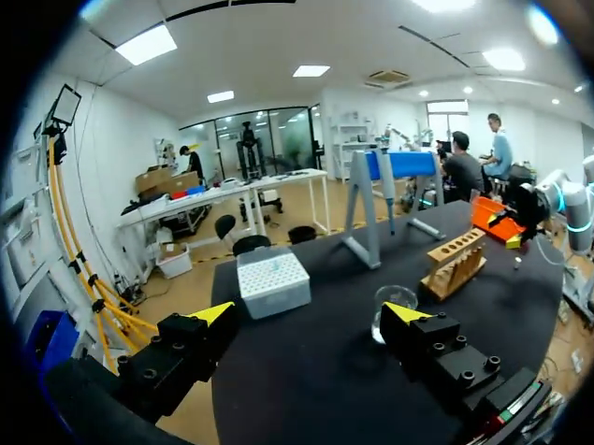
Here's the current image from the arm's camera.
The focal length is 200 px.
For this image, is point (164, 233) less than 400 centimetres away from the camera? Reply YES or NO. YES.
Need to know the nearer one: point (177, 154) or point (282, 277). The closer one is point (282, 277).
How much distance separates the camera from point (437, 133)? Around 463 centimetres.
